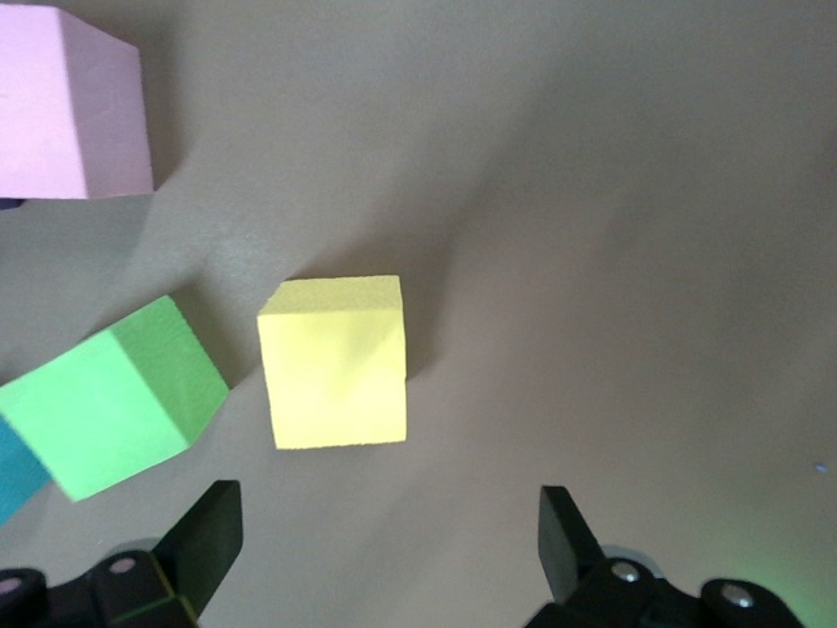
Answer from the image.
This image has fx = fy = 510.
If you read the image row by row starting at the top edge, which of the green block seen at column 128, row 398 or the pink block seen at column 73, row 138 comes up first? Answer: The pink block
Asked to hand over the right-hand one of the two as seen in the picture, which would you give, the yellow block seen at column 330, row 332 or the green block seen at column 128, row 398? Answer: The yellow block
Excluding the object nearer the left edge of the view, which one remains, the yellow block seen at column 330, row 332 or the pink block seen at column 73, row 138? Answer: The yellow block
